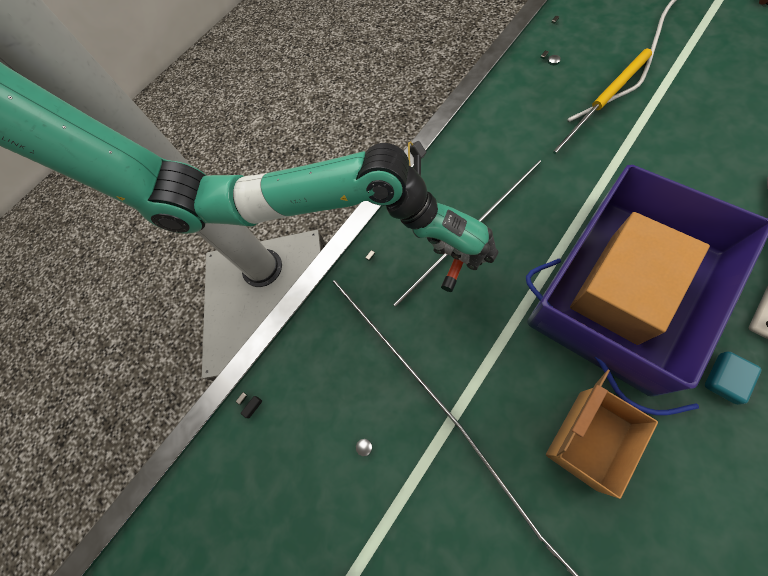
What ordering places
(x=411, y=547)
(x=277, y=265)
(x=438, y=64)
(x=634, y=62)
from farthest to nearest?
(x=438, y=64), (x=277, y=265), (x=634, y=62), (x=411, y=547)

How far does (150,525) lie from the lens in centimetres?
74.4

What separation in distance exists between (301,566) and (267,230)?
1484mm

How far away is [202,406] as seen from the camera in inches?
31.77

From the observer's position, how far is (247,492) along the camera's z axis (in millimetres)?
743

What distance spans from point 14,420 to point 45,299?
1.889 ft

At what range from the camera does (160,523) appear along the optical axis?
743 millimetres

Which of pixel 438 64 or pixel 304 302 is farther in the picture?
pixel 438 64

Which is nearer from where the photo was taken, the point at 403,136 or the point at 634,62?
the point at 634,62

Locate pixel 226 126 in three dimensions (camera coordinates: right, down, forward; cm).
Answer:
(-90.5, -92.8, 217.5)

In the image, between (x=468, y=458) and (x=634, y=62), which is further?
(x=634, y=62)

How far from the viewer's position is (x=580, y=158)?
0.922 metres

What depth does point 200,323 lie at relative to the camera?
1.727m

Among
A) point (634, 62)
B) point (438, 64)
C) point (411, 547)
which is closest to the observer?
point (411, 547)

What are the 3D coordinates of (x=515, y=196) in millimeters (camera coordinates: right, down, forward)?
(315, -219, 908)

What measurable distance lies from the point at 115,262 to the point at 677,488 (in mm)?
2308

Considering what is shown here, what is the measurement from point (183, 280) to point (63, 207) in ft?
3.156

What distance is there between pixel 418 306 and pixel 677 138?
2.450ft

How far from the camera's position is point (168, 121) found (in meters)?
2.256

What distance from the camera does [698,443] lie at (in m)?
0.673

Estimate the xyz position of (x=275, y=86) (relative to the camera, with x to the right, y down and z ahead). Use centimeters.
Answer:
(-64.4, -119.5, 224.4)

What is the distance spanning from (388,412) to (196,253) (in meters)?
1.514

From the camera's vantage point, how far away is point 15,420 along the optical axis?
167.2 centimetres
